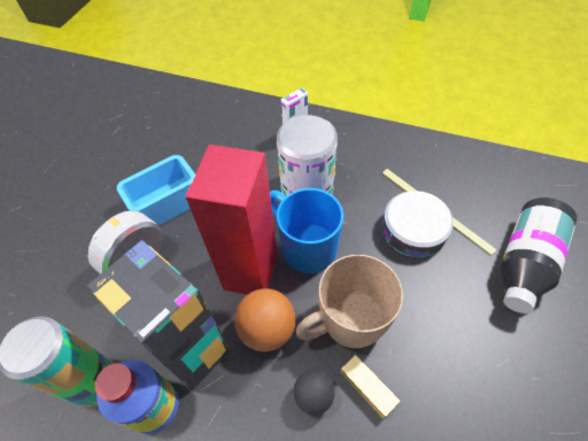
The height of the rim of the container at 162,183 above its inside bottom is 4 cm.
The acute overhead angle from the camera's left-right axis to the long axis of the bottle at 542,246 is 59°.
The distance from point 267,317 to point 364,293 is 14 cm.
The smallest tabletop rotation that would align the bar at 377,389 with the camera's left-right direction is 48°.
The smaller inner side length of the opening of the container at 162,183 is 5 cm.
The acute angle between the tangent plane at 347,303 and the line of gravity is 90°.
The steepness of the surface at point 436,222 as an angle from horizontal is 0°.
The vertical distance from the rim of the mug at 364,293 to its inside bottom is 8 cm.
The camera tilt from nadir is 33°.
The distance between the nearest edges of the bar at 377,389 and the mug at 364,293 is 1 cm.
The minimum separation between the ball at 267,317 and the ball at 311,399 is 4 cm.
